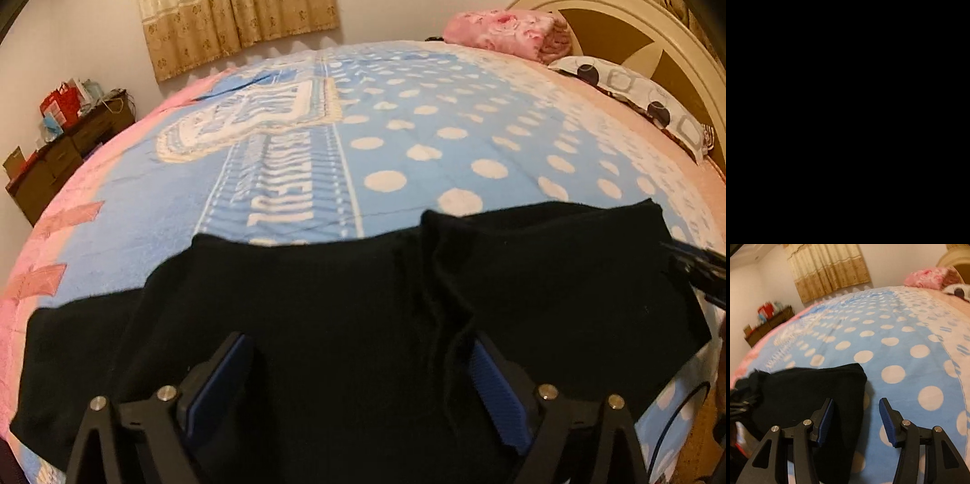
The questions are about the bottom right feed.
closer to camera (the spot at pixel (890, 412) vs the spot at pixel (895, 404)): The spot at pixel (890, 412)
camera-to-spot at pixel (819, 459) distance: 7.5 cm
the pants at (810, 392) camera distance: 13.6 cm
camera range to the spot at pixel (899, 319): 25.3 cm
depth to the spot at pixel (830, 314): 51.1 cm
